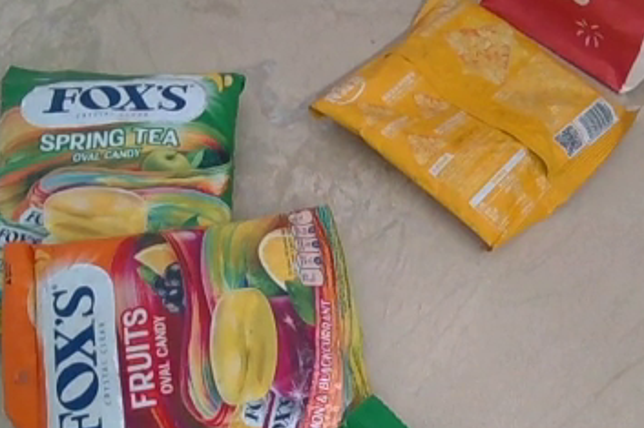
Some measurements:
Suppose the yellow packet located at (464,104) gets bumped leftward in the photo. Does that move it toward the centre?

yes

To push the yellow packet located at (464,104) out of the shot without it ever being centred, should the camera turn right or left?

left

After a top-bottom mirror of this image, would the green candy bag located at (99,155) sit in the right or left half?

left

